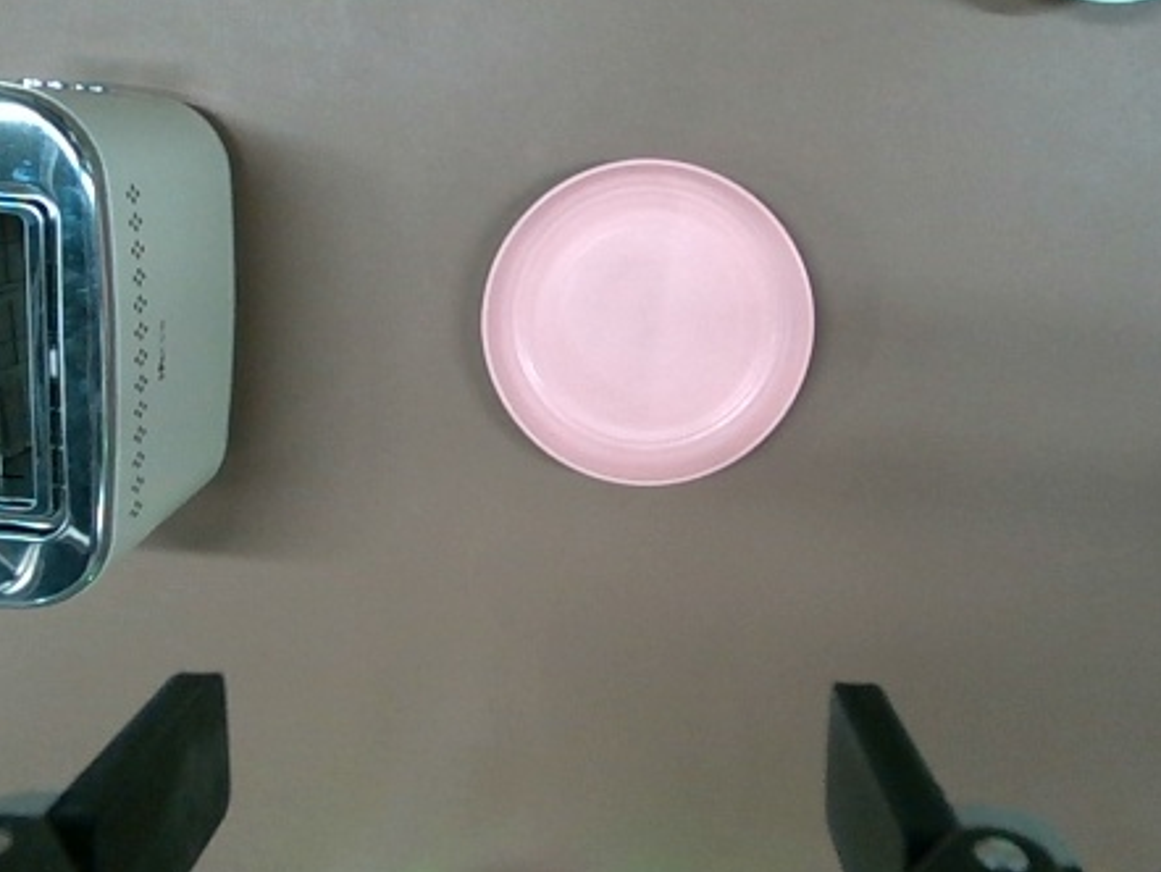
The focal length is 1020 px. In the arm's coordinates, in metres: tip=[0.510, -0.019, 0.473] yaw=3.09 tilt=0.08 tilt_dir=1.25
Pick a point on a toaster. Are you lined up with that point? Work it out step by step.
Toaster: at (56, 208)
Spot straight below the gripper: (594, 324)
Gap right in the image ≈ -0.233 m
Gap up in the image ≈ 0.082 m
Image right, in the arm's axes = (cos(yaw), sin(yaw)) = (cos(3.09), sin(3.09)) = (-0.999, 0.052)
Image up, in the arm's axes = (-sin(yaw), cos(yaw)) = (-0.052, -0.999)
Move = gap right × image right + gap up × image up = -0.233 × (-0.999, 0.052) + 0.082 × (-0.052, -0.999) = (0.229, -0.094) m
Target = tip + move = (0.510, -0.019) + (0.229, -0.094) = (0.739, -0.113) m
Distance to move = √(0.229² + (-0.094)²) = 0.248 m
Lined up (within 0.02 m)? 0.248 ≥ 0.02, so no
